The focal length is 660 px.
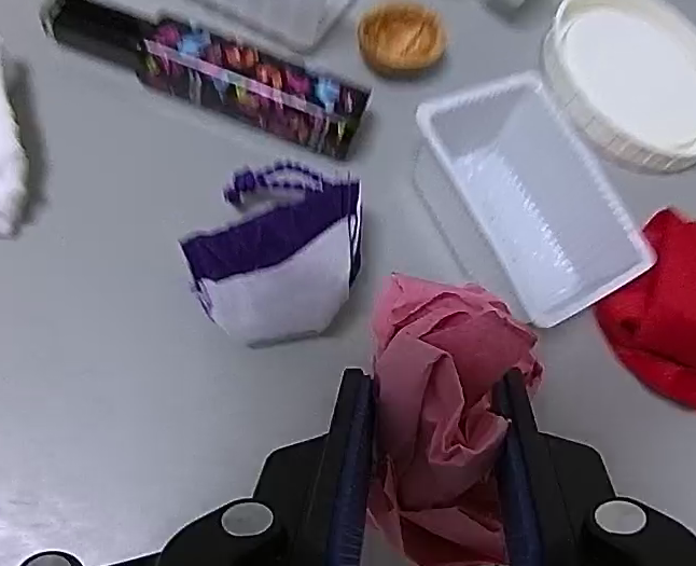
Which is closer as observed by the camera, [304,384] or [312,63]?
[304,384]

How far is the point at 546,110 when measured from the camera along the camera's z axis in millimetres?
217

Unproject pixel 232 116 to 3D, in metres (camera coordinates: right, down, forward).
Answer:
(-0.041, -0.057, 0.224)

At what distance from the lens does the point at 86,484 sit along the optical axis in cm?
17.9

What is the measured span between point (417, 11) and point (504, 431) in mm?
194

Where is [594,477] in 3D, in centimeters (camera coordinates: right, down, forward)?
(3.5, 2.9, 8.8)

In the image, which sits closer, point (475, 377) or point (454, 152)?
point (475, 377)

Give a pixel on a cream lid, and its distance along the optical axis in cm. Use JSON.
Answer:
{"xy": [642, 78], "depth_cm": 26.6}

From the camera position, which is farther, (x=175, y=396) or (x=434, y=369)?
(x=175, y=396)

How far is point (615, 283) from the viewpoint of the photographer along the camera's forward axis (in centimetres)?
19.8

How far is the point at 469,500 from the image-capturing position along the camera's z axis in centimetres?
11.7

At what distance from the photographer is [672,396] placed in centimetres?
21.1

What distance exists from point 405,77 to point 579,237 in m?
0.09

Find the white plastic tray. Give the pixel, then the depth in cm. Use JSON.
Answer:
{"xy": [529, 207], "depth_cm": 24.2}

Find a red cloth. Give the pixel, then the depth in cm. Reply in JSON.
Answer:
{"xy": [695, 323], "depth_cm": 19.1}

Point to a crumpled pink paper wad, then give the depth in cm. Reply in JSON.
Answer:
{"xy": [446, 438], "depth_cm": 11.4}

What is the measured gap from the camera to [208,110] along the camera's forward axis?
229 mm

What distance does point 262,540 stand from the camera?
0.256 ft

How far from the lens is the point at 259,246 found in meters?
0.18

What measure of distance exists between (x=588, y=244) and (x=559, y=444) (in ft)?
0.47

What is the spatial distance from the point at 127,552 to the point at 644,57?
287 millimetres
